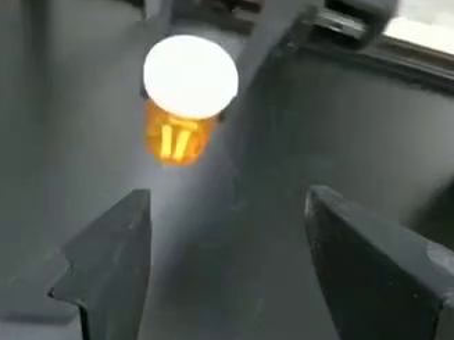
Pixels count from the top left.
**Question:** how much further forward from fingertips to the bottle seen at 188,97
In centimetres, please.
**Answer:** 10.9 centimetres.

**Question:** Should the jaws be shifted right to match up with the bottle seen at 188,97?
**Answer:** No.

